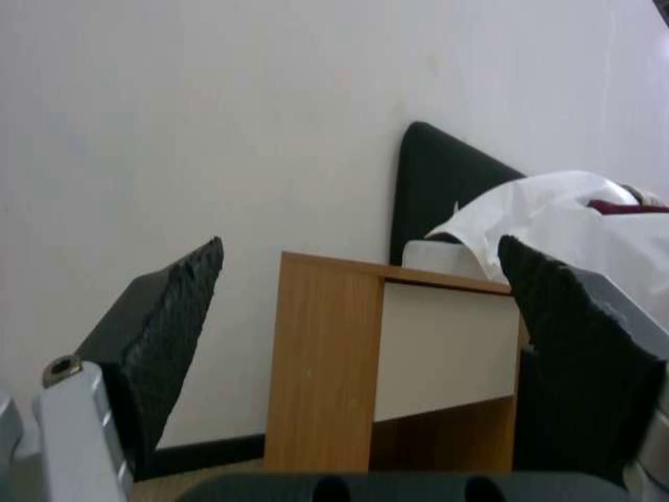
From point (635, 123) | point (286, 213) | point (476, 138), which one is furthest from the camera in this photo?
point (635, 123)

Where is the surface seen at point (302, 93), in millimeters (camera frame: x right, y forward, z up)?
(-94, 953, 331)

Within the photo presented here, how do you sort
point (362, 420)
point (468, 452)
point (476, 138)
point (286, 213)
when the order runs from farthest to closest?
1. point (476, 138)
2. point (286, 213)
3. point (468, 452)
4. point (362, 420)

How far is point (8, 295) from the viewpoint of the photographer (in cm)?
64.0

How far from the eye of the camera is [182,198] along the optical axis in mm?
802

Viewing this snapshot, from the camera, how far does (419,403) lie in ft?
1.658

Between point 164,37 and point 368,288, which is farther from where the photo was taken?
point 164,37

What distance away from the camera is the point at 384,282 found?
1.596ft

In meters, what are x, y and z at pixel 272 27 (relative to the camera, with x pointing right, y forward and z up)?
(-0.167, 0.900, 0.446)

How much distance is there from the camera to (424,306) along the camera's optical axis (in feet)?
1.630

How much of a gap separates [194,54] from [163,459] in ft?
2.354

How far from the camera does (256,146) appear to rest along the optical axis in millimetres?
892

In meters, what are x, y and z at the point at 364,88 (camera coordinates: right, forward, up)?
(0.092, 1.066, 0.382)

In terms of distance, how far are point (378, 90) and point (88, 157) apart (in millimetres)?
799

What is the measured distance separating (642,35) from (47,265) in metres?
3.183

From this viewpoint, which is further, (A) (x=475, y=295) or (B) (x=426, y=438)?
(B) (x=426, y=438)

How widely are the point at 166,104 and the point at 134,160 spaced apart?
0.119 meters

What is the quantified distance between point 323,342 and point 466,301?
0.801 ft

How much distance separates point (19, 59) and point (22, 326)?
382 millimetres

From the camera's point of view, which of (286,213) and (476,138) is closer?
(286,213)

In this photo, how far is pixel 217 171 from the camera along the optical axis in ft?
2.768

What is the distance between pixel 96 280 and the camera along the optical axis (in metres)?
0.715

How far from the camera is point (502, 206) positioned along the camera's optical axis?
868mm
